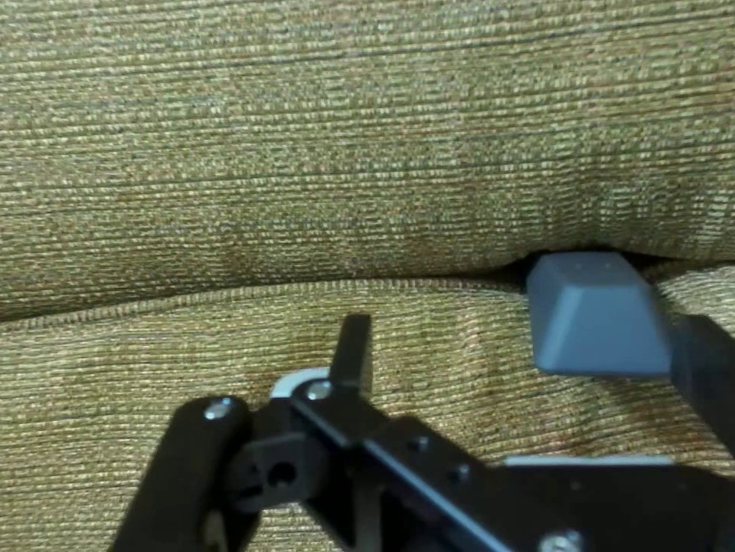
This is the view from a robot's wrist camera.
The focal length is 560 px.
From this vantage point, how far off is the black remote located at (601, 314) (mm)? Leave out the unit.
159

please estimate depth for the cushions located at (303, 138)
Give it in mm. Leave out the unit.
217

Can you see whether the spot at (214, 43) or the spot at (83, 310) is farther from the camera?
spot at (83, 310)

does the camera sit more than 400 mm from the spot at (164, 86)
no

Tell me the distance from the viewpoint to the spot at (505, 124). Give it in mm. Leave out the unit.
201

